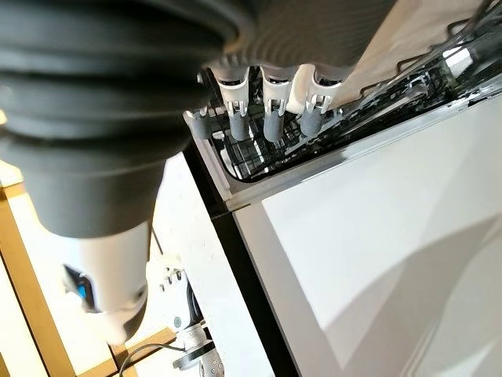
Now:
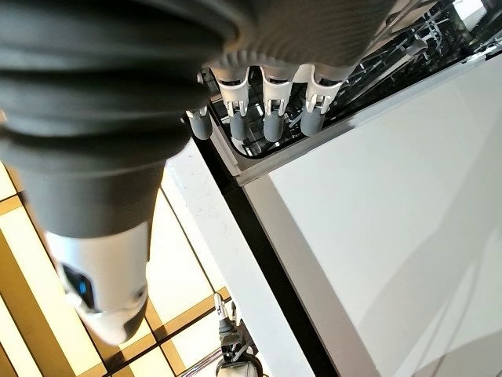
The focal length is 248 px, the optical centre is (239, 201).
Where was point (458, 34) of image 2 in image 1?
[444, 79]
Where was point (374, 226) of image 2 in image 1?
[363, 261]
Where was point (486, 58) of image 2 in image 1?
[469, 104]
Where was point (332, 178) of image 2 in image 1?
[324, 209]
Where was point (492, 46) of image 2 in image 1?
[475, 93]
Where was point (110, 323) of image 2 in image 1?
on the gripper
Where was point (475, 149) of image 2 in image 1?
[458, 190]
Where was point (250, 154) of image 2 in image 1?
[242, 177]
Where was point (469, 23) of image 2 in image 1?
[455, 70]
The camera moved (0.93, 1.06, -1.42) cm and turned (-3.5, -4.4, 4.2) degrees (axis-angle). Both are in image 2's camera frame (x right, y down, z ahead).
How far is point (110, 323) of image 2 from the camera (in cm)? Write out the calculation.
Match in image 1: it moves with the camera, so can't triangulate
Depth by eye ≈ 8.8 cm
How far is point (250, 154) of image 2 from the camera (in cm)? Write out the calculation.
Match in image 1: (242, 177)
Lens distortion: small
Corrected for the turn = (242, 177) rotated by (3.5, 4.4, -4.2) degrees = (259, 161)
Parallax in x = 259 - 250 = 9 px, too small to triangulate
Depth by eye ≈ 32.1 cm
